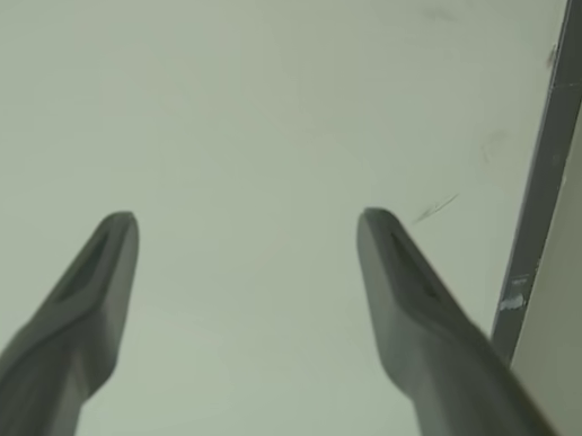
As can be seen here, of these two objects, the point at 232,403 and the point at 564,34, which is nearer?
the point at 564,34

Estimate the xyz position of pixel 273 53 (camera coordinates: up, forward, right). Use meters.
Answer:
(0.161, 0.544, -0.017)

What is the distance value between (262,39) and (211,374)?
507 mm

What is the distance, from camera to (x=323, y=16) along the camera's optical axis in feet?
1.757

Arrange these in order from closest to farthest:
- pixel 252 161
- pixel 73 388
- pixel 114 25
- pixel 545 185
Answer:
pixel 73 388, pixel 114 25, pixel 252 161, pixel 545 185

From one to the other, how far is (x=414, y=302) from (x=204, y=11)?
468mm

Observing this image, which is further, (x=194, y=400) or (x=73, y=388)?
(x=194, y=400)

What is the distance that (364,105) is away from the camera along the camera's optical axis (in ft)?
2.011

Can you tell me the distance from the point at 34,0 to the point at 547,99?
1.844ft

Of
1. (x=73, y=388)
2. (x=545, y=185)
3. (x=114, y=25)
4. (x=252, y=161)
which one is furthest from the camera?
(x=545, y=185)

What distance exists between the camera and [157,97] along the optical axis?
0.536 m

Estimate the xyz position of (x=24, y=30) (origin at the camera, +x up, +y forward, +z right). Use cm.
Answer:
(16.4, 45.9, -23.2)

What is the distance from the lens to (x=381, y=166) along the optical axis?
67.1cm

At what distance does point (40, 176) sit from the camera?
551 millimetres

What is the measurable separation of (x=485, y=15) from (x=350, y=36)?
143 mm

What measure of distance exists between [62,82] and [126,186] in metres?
0.135

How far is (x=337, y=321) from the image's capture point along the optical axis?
82.9 cm

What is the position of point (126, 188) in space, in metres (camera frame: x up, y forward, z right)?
(0.032, 0.591, -0.178)

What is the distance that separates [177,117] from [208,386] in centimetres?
45.8

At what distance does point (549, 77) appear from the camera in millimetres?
660

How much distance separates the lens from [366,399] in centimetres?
97.8

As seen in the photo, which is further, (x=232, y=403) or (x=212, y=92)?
(x=232, y=403)

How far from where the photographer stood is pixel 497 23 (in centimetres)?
59.9
